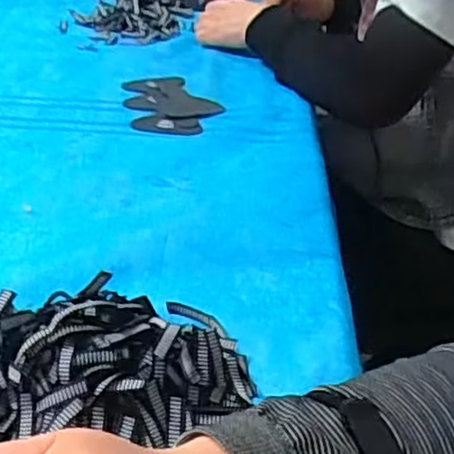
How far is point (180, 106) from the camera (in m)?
0.750
